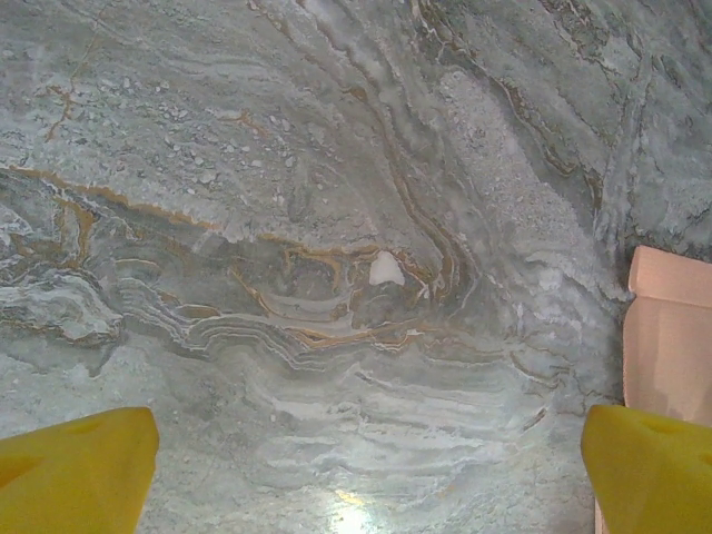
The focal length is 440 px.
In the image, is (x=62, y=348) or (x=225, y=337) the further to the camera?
(x=225, y=337)

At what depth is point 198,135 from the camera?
7.13 inches

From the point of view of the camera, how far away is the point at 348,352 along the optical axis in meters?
0.213

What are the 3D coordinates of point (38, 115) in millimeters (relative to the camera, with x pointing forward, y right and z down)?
(153, -115, -54)

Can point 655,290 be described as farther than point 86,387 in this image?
Yes

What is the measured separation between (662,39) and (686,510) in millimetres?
464

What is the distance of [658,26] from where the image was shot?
0.387m

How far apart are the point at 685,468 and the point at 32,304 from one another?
185 mm

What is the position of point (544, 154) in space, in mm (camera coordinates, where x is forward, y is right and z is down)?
(297, 125, -78)

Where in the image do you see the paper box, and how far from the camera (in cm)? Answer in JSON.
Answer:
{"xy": [670, 335], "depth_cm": 37.3}

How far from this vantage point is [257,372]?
190mm

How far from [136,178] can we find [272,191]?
5.5 cm

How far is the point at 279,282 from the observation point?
0.197m

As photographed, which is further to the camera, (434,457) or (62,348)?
(434,457)

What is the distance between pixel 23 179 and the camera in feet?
0.494

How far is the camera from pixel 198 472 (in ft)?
0.575

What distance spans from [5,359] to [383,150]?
0.181m

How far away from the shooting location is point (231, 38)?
0.190 meters
